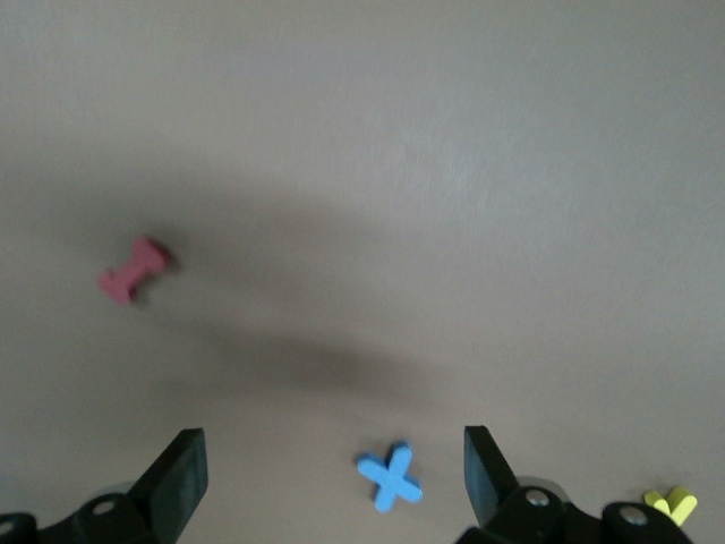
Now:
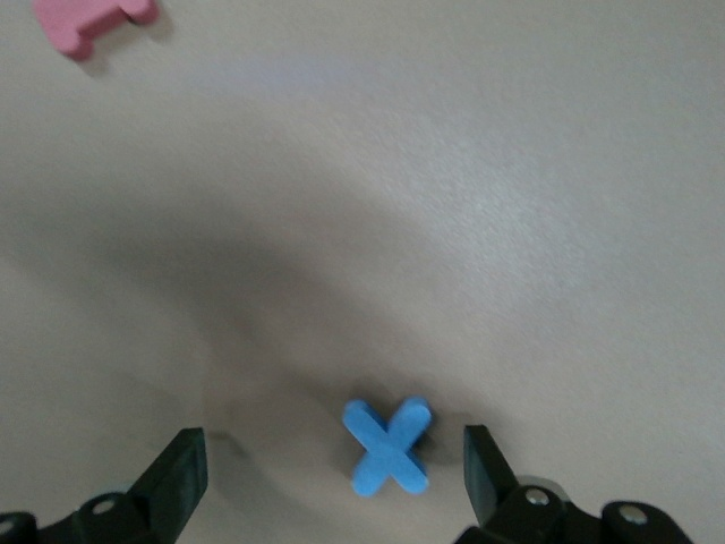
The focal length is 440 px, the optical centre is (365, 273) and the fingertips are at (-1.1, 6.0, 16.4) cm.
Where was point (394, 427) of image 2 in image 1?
[390, 464]
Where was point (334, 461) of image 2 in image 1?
[355, 494]
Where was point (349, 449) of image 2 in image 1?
[366, 483]
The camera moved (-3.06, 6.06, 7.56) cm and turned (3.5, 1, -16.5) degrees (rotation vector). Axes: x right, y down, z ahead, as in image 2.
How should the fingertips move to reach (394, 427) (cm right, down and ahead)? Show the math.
Match in image 1: (390, 464)
Lens distortion: small
Corrected for the turn = (390, 464) rotated by (-3.5, -1, 16.5) degrees = (322, 495)
Shift in x = 322 - 394 = -72 px
Pixels from centre = 322 - 365 = -43 px
Depth = (focal length · move right - pixels from centre · move ahead) / shift = (440 · (-3.06) - (-43) · 7.56) / (-72) = (-1346.4 - (-325.08)) / (-72) = -1021.32 / (-72) = 14.2 cm
Right of the camera = (x - centre x) · depth / focal length = (394 - 365) · 14.2 / 440 = 0.9 cm
Down from the camera = (y - centre y) · depth / focal length = (427 - 273) · 14.2 / 440 = 5.0 cm
From the fingertips = (right, down, depth) - fingertips = (0.9, 5.0, 14.2) - (-1.1, 6.0, 16.4) = (2.0, -1.0, -2.2) cm
If I closed now, would that point be between the fingertips? maybe
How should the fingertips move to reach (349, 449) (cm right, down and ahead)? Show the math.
Match in image 1: (366, 483)
Lens distortion: small
Corrected for the turn = (366, 483) rotated by (-3.5, -1, 16.5) degrees = (293, 507)
Shift in y = 507 - 449 = 58 px
Pixels from centre = 507 - 273 = 234 px
Depth = (focal length · move down - pixels from centre · move ahead) / shift = (440 · 6.06 - 234 · 7.56) / 58 = (2666.4 - 1769.04) / 58 = 897.36 / 58 = 15.5 cm
Right of the camera = (x - centre x) · depth / focal length = (349 - 365) · 15.5 / 440 = -0.6 cm
Down from the camera = (y - centre y) · depth / focal length = (449 - 273) · 15.5 / 440 = 6.2 cm
From the fingertips = (right, down, depth) - fingertips = (-0.6, 6.2, 15.5) - (-1.1, 6.0, 16.4) = (0.5, 0.2, -0.9) cm
If I closed now, would that point be between the fingertips? yes
